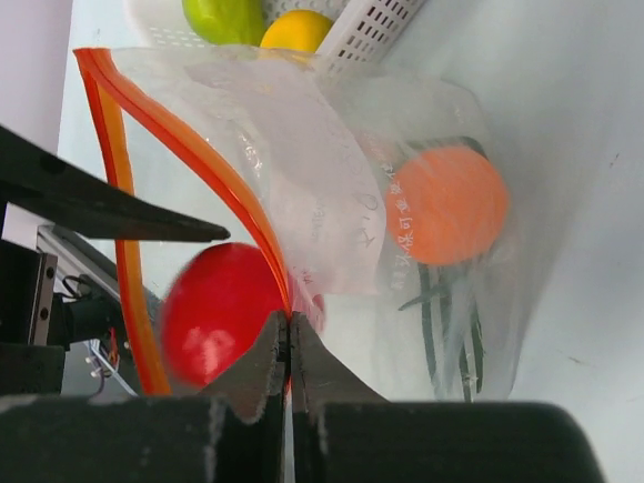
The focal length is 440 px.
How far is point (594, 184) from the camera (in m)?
0.28
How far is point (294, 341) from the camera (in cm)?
11.6
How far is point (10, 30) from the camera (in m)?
0.70
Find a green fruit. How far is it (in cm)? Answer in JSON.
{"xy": [220, 21], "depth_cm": 40.4}
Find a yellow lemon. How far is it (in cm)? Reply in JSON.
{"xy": [300, 30], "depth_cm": 34.6}
